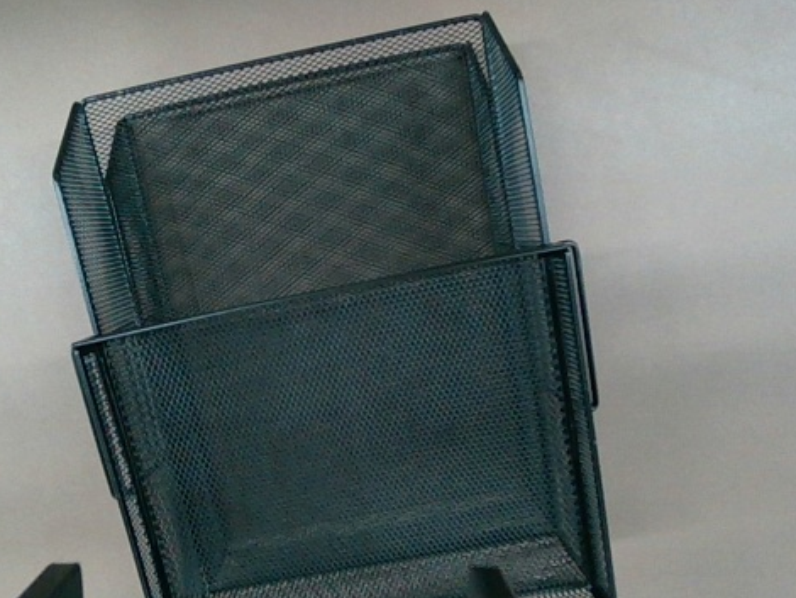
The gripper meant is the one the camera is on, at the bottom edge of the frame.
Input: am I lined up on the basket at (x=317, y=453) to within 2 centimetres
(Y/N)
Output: N.
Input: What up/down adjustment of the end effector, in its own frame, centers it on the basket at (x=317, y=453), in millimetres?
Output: 57 down
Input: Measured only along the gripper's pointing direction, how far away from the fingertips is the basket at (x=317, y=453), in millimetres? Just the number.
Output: 317
